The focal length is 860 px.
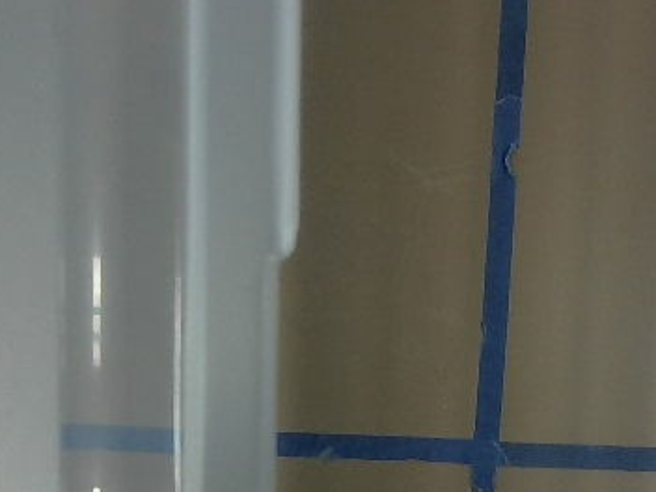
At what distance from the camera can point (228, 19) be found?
321 mm

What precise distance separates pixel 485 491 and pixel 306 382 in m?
0.083

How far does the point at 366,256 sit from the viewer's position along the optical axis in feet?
1.072

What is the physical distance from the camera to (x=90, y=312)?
0.330 metres

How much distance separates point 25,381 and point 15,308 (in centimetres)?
2.8

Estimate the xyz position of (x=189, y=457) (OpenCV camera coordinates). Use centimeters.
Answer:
(-5.4, 8.2, 33.4)

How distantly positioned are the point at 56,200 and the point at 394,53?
0.136 metres

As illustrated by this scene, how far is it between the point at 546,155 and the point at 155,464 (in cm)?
19.1

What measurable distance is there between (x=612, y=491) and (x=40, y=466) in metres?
0.223

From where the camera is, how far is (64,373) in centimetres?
33.2

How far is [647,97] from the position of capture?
0.320 m

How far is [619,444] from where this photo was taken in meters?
0.330

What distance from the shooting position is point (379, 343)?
329mm

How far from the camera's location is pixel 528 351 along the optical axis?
0.328 meters

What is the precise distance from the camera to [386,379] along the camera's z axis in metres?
0.330

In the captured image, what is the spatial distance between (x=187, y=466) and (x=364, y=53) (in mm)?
171

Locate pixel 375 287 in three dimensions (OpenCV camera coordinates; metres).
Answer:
(0.018, 0.016, 0.328)

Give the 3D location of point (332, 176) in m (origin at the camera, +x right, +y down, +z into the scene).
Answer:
(0.002, -0.026, 0.325)
